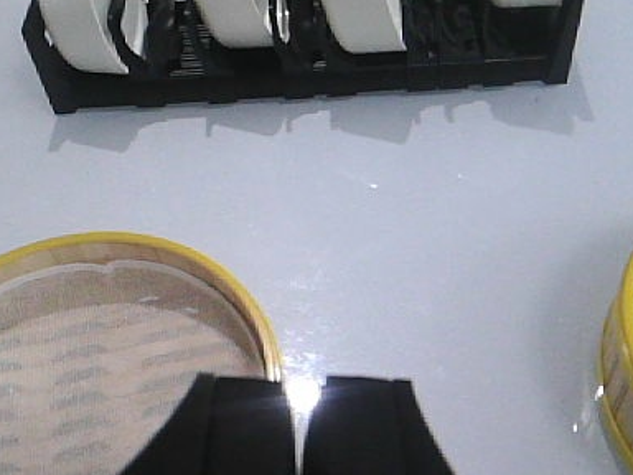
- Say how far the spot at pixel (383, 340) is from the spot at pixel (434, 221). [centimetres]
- 10.2 cm
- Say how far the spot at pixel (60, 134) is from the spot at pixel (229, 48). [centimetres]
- 14.9 cm
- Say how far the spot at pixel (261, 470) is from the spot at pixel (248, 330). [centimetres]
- 36.6 cm
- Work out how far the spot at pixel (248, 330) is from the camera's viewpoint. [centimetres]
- 45.6 cm
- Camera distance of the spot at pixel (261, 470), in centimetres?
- 9.2 cm
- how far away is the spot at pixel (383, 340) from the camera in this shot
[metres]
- 0.494 m
